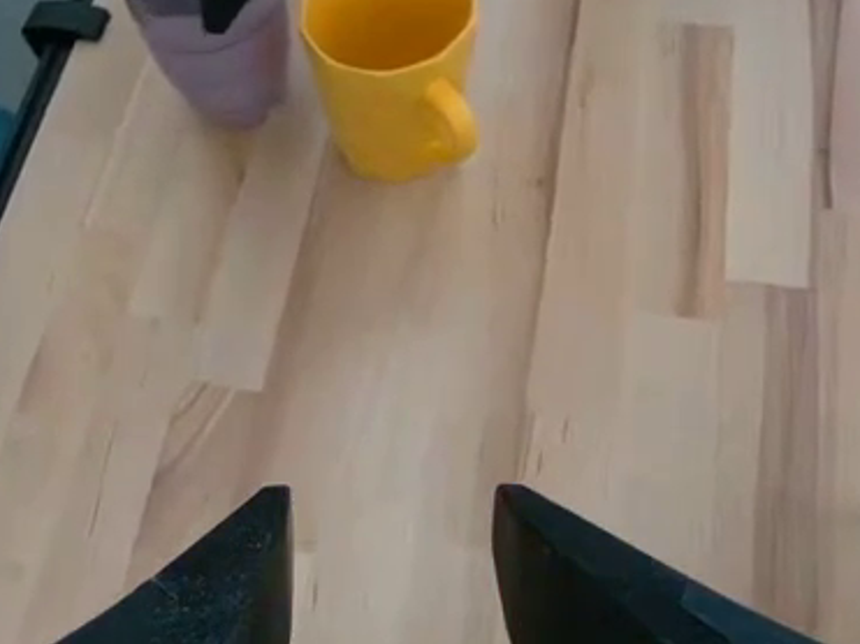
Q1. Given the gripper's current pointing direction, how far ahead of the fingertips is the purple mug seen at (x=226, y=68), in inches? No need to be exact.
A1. 14

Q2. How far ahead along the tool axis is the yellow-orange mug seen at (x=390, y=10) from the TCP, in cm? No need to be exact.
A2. 37

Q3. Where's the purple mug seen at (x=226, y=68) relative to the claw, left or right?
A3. left

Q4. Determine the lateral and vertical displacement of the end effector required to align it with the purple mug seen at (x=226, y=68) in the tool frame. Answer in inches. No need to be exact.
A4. 3 left, then 3 up

